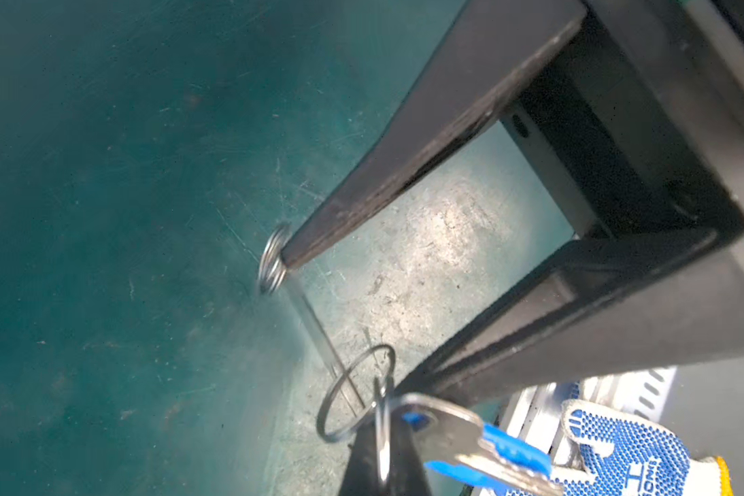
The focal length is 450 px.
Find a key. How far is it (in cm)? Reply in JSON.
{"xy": [492, 471], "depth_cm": 10.4}
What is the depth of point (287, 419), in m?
0.29
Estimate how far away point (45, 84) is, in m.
0.26
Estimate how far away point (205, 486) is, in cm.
26.9
